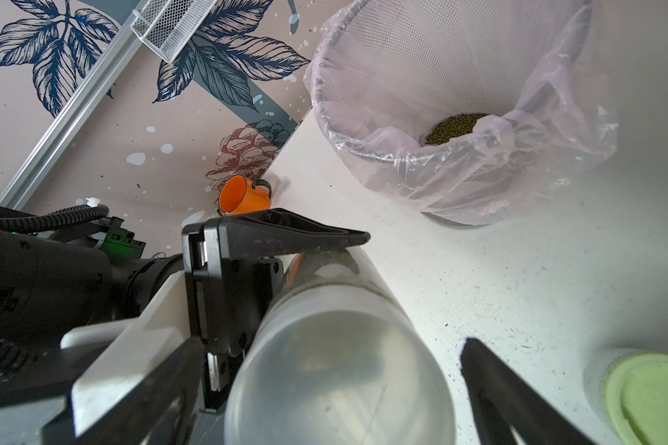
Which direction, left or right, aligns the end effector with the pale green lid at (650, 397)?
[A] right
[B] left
A
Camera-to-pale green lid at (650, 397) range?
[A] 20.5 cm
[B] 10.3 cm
A
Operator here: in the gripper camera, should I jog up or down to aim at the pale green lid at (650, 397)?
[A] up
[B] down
B
